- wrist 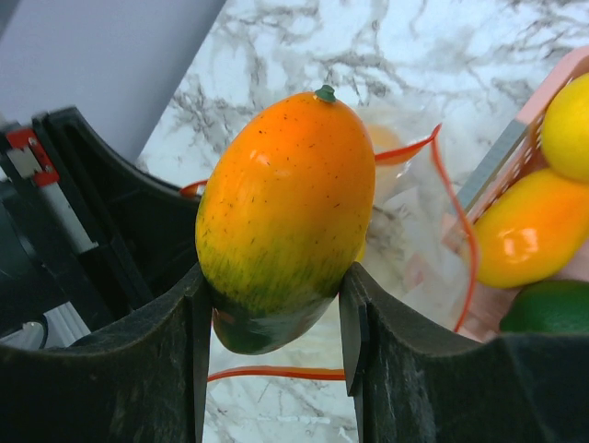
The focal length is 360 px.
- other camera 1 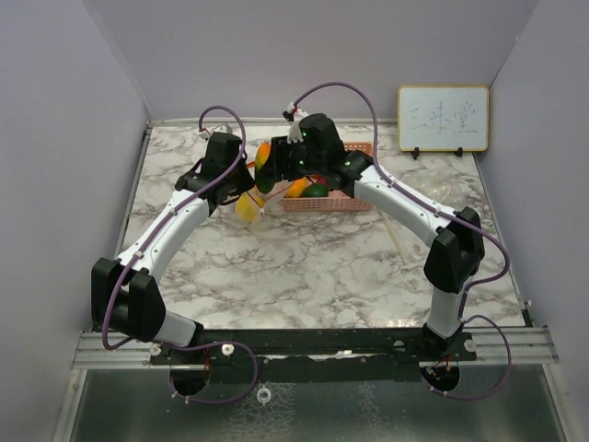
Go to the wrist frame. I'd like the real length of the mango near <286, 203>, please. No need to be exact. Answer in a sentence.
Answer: End to end, the mango near <286, 203> spans about 9 centimetres.
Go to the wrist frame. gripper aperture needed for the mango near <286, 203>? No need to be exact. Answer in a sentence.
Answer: The mango near <286, 203> is roughly 6 centimetres across.
